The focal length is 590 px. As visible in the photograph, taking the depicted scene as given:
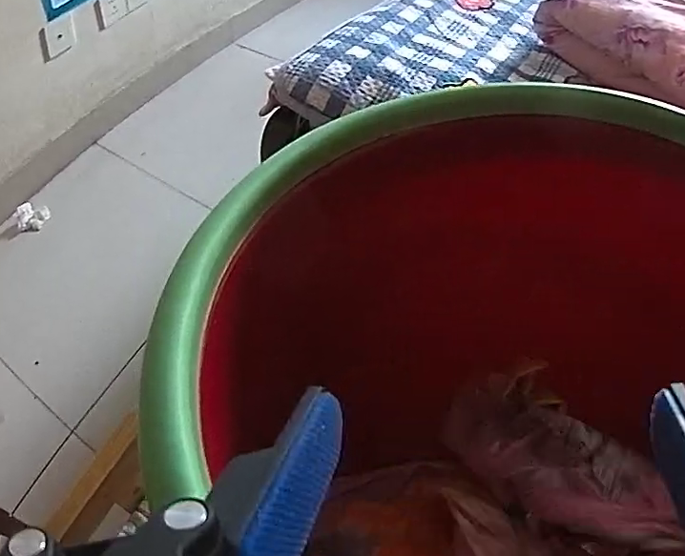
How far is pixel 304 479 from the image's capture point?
3.99 inches

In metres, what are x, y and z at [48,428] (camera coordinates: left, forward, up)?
(0.583, 1.008, -0.285)

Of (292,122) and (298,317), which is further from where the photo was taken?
(292,122)

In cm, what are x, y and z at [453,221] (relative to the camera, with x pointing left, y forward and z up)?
(-4.4, 22.9, 2.2)

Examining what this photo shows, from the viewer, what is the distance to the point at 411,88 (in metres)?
0.820

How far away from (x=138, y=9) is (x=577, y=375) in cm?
151.5

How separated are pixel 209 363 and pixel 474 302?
5.41 inches

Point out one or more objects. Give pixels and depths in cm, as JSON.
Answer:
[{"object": "bin", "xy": [198, 317], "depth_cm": 13.9}]

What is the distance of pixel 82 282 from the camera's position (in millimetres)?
1209

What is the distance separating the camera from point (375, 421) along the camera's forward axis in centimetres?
26.0

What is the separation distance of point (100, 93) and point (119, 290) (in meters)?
0.578

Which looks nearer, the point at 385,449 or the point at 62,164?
the point at 385,449

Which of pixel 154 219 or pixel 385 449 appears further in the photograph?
pixel 154 219

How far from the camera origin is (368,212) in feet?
0.689

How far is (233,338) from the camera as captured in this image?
167 millimetres

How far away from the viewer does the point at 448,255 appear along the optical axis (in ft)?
0.773

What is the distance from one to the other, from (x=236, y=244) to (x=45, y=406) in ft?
3.530

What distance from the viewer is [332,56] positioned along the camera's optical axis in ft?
2.797
